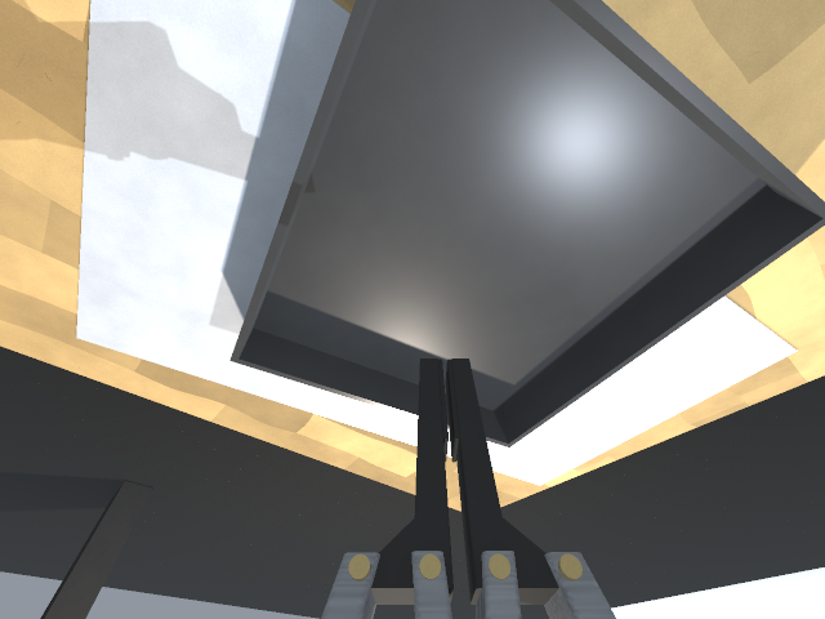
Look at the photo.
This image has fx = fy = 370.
Query: How far are the tips of the gripper jaws from the surface at <663, 320> in inches? Digits only.
Result: 7.2
Query: Want to know: the tray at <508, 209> or the surface at <152, 68>, nearer the gripper tips?
Result: tray
Query: Looking at the image, is the surface at <313, 169> situated on the gripper's left or right?
Result: left
